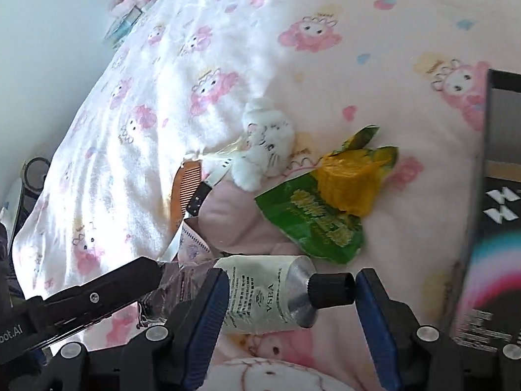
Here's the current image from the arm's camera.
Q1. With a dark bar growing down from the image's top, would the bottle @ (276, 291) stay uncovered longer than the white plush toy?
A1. Yes.

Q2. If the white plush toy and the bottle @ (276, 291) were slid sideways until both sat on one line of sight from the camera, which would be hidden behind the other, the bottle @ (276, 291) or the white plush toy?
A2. The white plush toy.

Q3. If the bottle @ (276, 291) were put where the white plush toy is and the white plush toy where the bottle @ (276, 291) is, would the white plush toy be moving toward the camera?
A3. Yes.

